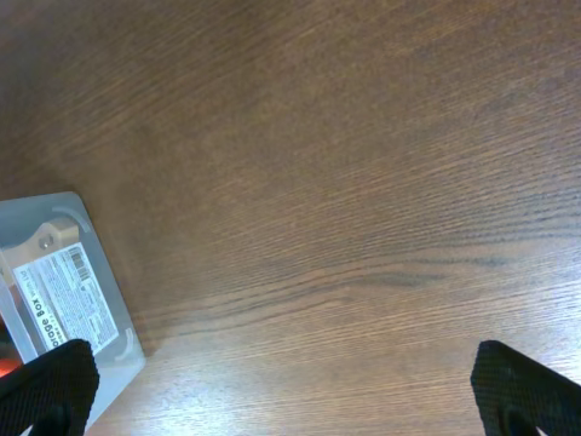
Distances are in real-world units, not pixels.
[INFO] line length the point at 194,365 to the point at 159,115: 8 in
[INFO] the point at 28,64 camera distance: 12 in
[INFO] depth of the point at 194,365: 13 in
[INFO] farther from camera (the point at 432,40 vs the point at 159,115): the point at 159,115
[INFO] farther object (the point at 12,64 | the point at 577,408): the point at 12,64
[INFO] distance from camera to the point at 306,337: 11 in
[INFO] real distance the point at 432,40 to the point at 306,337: 8 in
